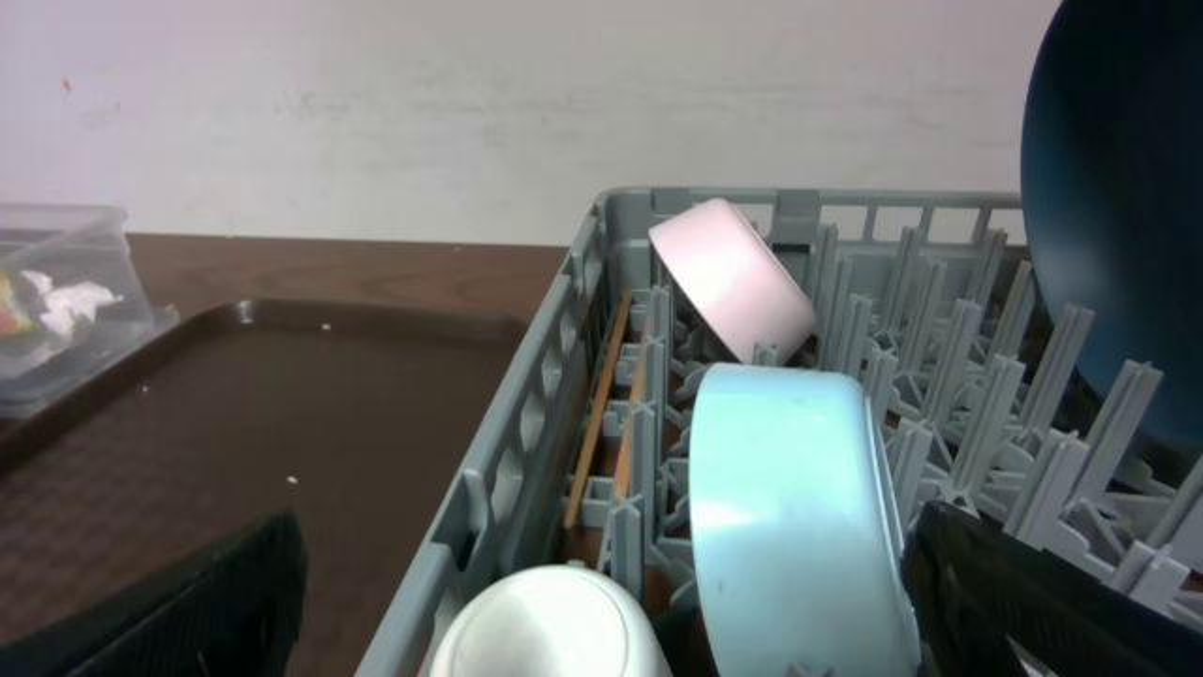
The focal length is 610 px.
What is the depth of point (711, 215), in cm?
34.7
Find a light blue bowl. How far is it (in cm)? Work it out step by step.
Pixel: (792, 497)
Endpoints: (692, 537), (895, 510)
Size in pixels = sqrt((895 - 692)^2 + (537 - 510)^2) = 205 px
Actual size: about 5.7 cm
Distance from the camera = focal length * actual size / size in pixels = 610 * 5.7 / 205 = 17.0 cm
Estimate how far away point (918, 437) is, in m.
0.23
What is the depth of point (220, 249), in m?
0.66
